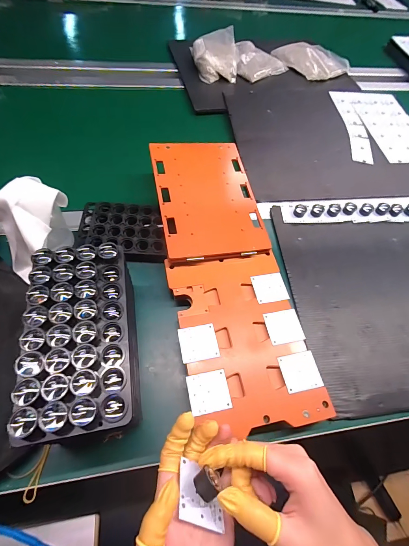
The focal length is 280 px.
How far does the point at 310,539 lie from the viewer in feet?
0.671

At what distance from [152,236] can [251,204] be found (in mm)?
172

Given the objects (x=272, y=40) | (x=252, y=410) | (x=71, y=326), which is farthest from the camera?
(x=272, y=40)

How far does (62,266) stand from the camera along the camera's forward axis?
307 millimetres

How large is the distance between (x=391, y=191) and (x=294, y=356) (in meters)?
0.447

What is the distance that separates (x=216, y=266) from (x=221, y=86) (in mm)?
548

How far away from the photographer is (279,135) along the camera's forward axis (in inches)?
25.37

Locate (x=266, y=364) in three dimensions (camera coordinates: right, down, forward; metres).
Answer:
(0.079, 0.117, 0.355)

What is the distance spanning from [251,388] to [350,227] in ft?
1.185

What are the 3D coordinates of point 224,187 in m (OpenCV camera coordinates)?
(0.033, -0.144, 0.469)

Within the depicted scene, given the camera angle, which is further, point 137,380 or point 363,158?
point 363,158

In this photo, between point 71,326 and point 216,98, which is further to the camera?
point 216,98

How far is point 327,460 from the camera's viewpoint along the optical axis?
2.453ft

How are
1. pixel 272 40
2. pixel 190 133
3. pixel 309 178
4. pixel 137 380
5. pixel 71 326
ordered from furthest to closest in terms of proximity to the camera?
pixel 272 40
pixel 190 133
pixel 309 178
pixel 137 380
pixel 71 326

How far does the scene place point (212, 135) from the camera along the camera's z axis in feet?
2.443

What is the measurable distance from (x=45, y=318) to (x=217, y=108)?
0.598 meters

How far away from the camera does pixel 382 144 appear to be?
65.3cm

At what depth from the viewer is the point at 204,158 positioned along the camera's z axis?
0.489 m

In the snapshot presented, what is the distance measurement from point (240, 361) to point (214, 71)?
2.348 ft

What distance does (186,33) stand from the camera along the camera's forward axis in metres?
1.056

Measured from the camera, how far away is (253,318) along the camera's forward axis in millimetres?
384

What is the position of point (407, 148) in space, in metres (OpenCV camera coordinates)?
(0.467, -0.287, 0.642)

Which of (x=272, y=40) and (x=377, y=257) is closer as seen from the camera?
(x=377, y=257)
